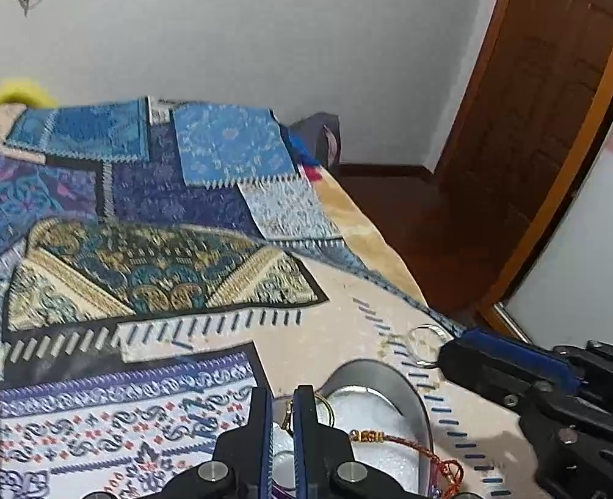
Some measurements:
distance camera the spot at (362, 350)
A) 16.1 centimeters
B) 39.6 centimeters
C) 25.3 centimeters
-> C
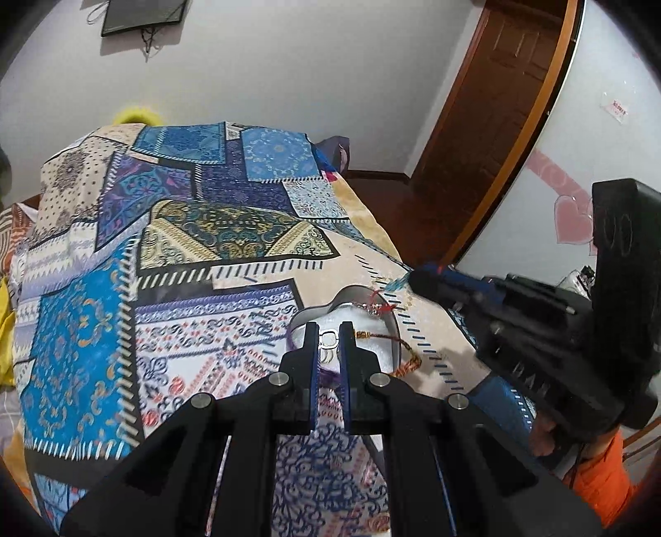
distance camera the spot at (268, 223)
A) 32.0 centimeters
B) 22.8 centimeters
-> A
